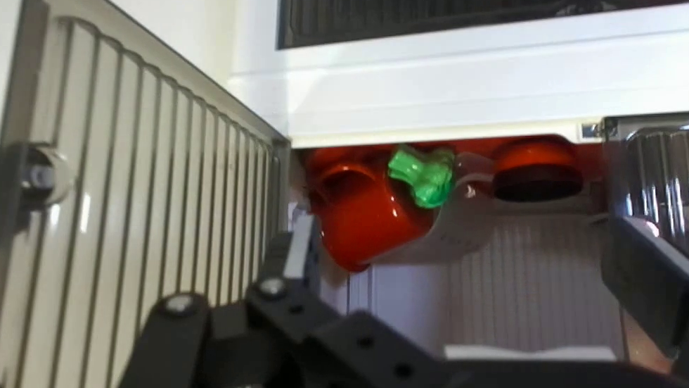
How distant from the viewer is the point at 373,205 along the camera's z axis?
0.459 m

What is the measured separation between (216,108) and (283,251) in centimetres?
15.0

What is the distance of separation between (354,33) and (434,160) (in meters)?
0.137

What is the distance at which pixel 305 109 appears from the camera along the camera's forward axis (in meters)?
0.345

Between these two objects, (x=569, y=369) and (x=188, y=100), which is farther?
(x=188, y=100)

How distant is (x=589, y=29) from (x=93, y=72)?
26.6 cm

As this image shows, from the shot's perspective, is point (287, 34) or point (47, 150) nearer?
point (47, 150)

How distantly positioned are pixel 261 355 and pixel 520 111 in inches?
9.43

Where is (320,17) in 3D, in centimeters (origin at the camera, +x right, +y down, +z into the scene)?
(-1.7, -12.3, 35.7)

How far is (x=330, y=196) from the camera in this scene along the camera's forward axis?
18.70 inches

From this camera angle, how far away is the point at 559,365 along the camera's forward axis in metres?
0.097

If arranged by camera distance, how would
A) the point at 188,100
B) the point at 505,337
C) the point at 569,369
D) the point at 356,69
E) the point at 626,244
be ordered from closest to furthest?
the point at 569,369
the point at 626,244
the point at 188,100
the point at 356,69
the point at 505,337

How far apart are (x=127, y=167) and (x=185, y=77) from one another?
56mm

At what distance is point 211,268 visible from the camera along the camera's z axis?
264 mm

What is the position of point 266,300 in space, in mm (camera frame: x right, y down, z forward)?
(-17, 23, 112)

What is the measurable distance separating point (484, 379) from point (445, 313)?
49.4 cm

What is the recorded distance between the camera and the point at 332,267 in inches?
20.63

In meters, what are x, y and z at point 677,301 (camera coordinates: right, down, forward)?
(0.082, 0.027, 0.125)

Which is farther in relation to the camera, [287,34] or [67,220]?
[287,34]

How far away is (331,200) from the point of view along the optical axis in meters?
0.477

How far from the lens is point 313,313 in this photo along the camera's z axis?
4.22 inches

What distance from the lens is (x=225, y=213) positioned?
0.908 ft

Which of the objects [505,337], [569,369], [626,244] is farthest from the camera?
[505,337]
